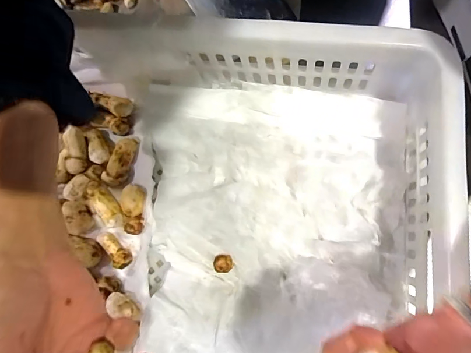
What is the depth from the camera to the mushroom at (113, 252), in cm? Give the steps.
Edges: (103, 233), (124, 268)
True span across the view ≈ 4.1 cm
Span in the image = √((124 - 103)² + (268 - 233)²) = 41 px
Focal length ≈ 340 px
Depth = focal length × true span / span in the image = 340 × 4.1 / 41 = 34.0 cm
